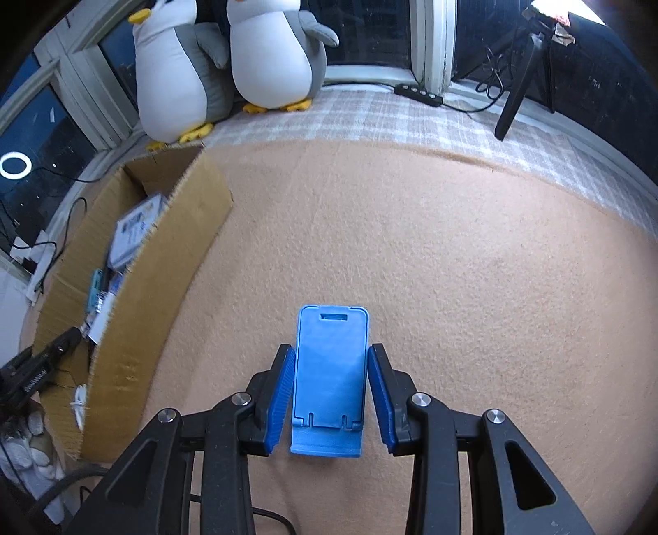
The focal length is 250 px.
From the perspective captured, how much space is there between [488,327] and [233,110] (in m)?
0.422

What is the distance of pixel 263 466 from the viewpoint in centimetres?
12.3

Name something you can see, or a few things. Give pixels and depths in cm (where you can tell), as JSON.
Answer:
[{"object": "black tripod", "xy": [528, 71]}, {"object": "box", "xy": [156, 288], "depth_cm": 14.1}, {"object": "blue phone stand", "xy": [330, 370], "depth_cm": 10.8}]

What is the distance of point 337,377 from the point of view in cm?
10.7

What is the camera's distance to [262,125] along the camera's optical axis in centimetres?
27.4

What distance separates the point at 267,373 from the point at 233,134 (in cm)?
31.6

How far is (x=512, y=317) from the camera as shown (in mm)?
138

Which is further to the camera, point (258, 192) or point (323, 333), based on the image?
point (258, 192)

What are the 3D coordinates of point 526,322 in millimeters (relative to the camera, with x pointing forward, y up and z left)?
(135, -25, -134)

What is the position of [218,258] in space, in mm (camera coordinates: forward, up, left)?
(189, 22, 89)

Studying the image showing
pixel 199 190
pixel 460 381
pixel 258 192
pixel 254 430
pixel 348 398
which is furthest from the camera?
pixel 258 192

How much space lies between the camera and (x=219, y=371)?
0.499 feet

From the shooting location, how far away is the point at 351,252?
0.570ft

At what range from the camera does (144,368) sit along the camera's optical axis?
0.462 feet

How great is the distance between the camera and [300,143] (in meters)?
0.236

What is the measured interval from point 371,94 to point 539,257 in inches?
11.60

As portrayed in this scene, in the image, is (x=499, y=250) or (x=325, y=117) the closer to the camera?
(x=499, y=250)

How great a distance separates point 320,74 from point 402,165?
0.185 metres
